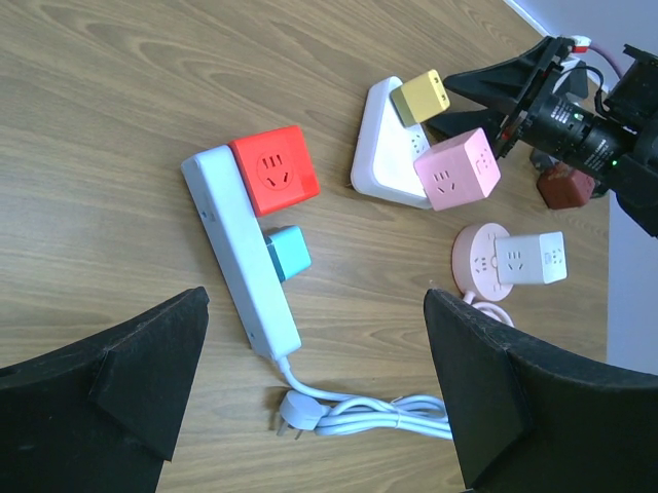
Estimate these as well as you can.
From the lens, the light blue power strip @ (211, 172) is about 28.4 cm away.
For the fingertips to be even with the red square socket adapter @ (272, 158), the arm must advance 16.4 cm.
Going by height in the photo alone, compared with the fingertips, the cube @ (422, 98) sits higher.
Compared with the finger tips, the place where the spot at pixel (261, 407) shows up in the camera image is lower.
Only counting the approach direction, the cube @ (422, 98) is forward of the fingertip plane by 28.1 cm.
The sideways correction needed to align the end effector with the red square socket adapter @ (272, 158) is 3.8 cm left.
